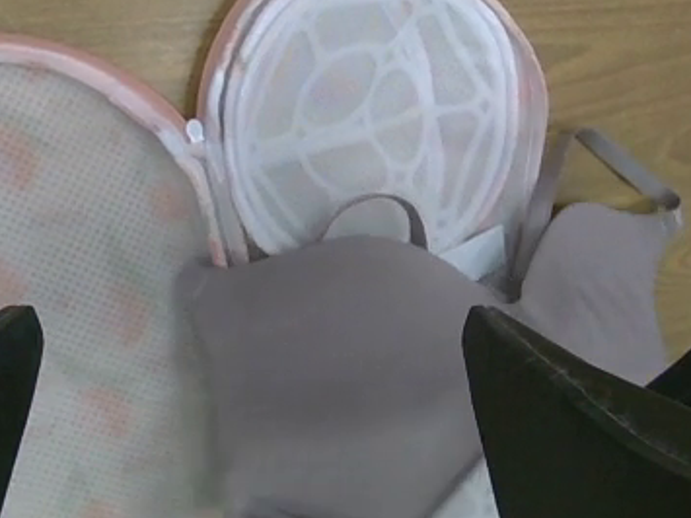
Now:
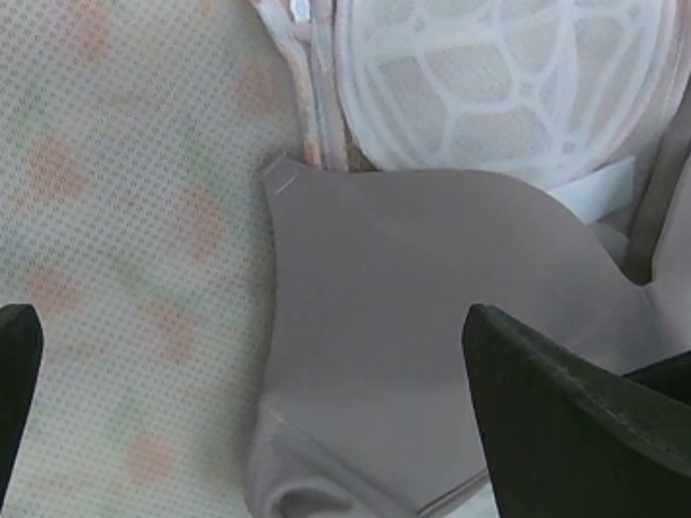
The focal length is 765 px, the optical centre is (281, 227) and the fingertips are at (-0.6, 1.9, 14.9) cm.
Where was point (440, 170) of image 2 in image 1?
[342, 240]
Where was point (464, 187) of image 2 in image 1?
[367, 254]
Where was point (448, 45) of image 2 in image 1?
[327, 147]
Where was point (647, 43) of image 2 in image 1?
[498, 131]
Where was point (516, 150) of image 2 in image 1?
[396, 229]
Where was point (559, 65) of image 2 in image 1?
[427, 154]
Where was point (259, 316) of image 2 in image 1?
[187, 392]
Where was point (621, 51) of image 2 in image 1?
[478, 139]
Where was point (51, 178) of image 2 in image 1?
out of view
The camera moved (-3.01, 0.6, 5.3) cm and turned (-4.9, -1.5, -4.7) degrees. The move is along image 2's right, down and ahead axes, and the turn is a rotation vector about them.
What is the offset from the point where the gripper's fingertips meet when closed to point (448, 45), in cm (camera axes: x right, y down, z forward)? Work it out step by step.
Match in image 1: (327, 147)
Lens distortion: small
Without the rotation = (327, 147) rotated by (4.9, 1.5, 4.7) degrees = (357, 85)
Shift in x = 357 − 448 = -91 px
Pixels from centre = 357 − 281 = 76 px
Depth = (focal length × move right − pixels from centre × move ahead) / shift = (765 × (-3.01) − 76 × 5.3) / (-91) = (-2302.65 − 402.8) / (-91) = -2705.45 / (-91) = 29.7 cm
Right of the camera = (x − centre x) × depth / focal length = (448 − 281) × 29.7 / 765 = 6.5 cm
Down from the camera = (y − centre y) × depth / focal length = (45 − 227) × 29.7 / 765 = -7.1 cm
Offset = (right, down, depth) − fingertips = (6.5, -7.1, 29.7) − (-0.6, 1.9, 14.9) = (7.1, -9.0, 14.8) cm
Is that point where the fingertips would close? no
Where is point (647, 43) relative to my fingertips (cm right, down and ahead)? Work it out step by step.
Match in image 1: (498, 131)
Lens distortion: small
Without the rotation = (498, 131) rotated by (4.9, 1.5, 4.7) degrees = (533, 82)
Shift in x = 533 − 647 = -114 px
Pixels from centre = 533 − 281 = 252 px
Depth = (focal length × move right − pixels from centre × move ahead) / shift = (765 × (-3.01) − 252 × 5.3) / (-114) = (-2302.65 − 1335.6) / (-114) = -3638.25 / (-114) = 31.9 cm
Right of the camera = (x − centre x) × depth / focal length = (647 − 281) × 31.9 / 765 = 15.3 cm
Down from the camera = (y − centre y) × depth / focal length = (43 − 227) × 31.9 / 765 = -7.7 cm
Offset = (right, down, depth) − fingertips = (15.3, -7.7, 31.9) − (-0.6, 1.9, 14.9) = (15.9, -9.6, 17.0) cm
Is that point where the fingertips would close? no
